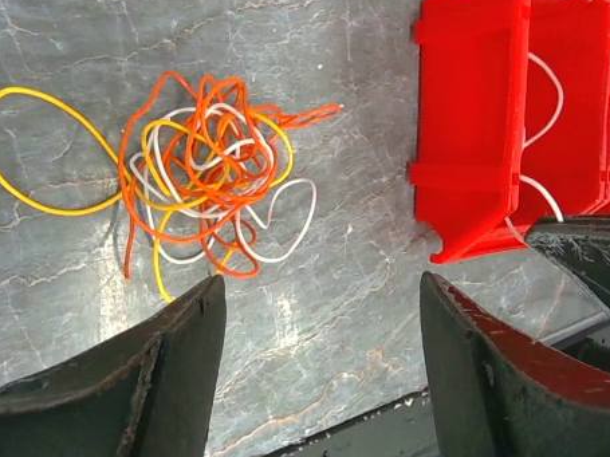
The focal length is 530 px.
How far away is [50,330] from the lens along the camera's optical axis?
22.4 centimetres

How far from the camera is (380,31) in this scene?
1.034 ft

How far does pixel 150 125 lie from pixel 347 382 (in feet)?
0.663

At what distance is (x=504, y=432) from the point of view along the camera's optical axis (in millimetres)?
77

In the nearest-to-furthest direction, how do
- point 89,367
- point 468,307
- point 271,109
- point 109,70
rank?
point 89,367, point 468,307, point 109,70, point 271,109

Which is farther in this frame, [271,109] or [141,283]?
[271,109]

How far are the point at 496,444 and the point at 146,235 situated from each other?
0.638 feet

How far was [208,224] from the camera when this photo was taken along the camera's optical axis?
0.253 metres

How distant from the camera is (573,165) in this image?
14.12 inches

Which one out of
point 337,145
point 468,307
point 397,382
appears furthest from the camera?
point 397,382

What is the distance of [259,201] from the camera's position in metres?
0.277

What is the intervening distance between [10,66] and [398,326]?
0.266m

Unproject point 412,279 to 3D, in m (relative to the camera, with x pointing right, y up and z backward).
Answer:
(0.074, -0.035, -0.358)

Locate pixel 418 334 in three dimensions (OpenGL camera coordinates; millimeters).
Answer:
(81, -75, -370)

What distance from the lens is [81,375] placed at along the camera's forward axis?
0.082 metres

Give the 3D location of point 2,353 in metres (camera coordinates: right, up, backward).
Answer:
(-0.120, -0.050, -0.213)

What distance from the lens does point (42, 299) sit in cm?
22.0

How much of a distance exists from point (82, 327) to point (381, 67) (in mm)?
220

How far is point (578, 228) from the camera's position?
0.264 metres

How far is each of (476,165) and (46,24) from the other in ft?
0.744

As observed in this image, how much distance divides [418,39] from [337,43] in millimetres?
63

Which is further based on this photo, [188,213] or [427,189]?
[427,189]

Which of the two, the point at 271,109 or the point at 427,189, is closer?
the point at 271,109
